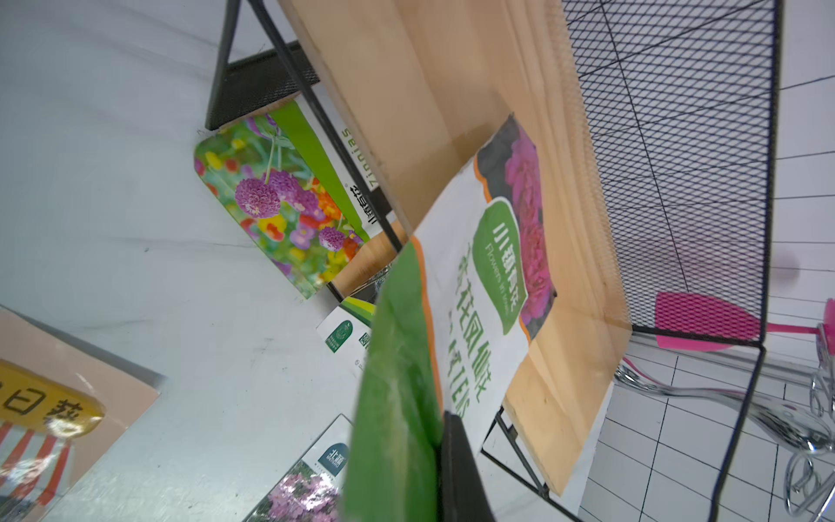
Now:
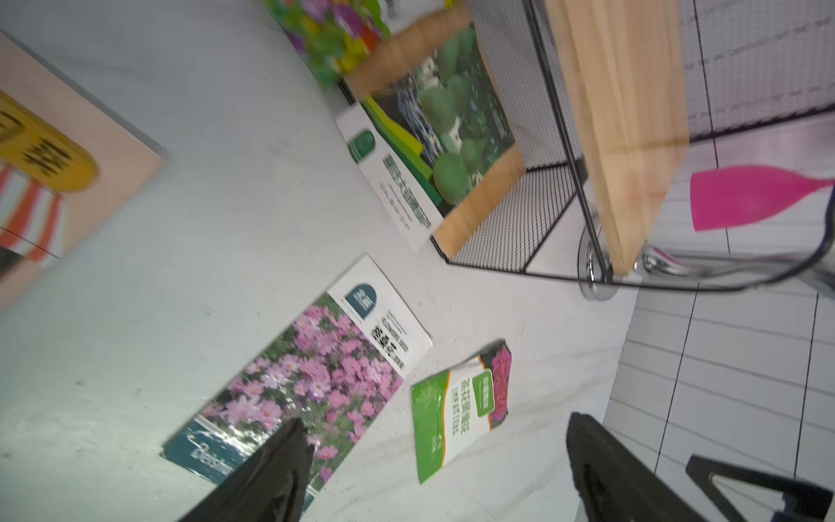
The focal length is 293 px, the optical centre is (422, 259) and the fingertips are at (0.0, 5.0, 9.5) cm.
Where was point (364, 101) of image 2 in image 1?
[343, 300]
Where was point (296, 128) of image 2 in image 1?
[282, 331]
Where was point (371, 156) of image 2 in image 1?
[348, 340]
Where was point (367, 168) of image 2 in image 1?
[344, 352]
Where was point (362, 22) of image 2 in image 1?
[344, 236]
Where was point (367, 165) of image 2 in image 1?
[344, 349]
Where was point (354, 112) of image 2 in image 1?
[334, 310]
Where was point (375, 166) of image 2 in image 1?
[352, 347]
